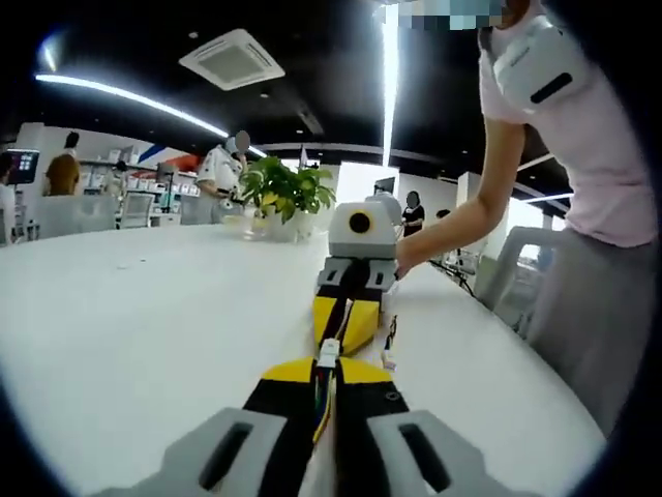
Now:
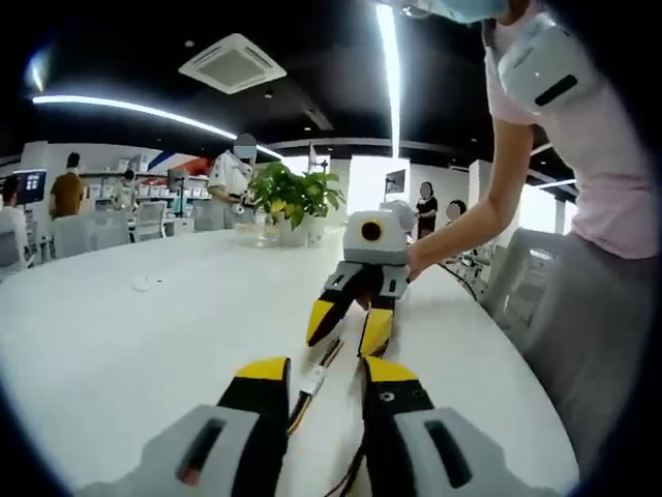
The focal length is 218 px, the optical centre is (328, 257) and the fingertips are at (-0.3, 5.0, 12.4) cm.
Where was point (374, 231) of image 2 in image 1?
[363, 222]
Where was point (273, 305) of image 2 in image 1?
[262, 294]
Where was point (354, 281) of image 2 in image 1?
[345, 276]
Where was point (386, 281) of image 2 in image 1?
[372, 274]
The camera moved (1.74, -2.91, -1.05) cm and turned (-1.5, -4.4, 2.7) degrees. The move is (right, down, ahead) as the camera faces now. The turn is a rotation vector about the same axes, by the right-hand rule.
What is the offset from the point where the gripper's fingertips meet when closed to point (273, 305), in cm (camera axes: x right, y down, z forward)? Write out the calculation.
In image 1: (262, 294)
Lens distortion: too large to triangulate
Estimated depth ≈ 30.8 cm
Right of the camera ≈ -8.1 cm
Down from the camera ≈ 7.1 cm
From the fingertips = (right, down, depth) - fingertips = (-8.1, 7.1, 30.8) - (-0.3, 5.0, 12.4) = (-7.8, 2.1, 18.4) cm
Is that point where the fingertips would close? no
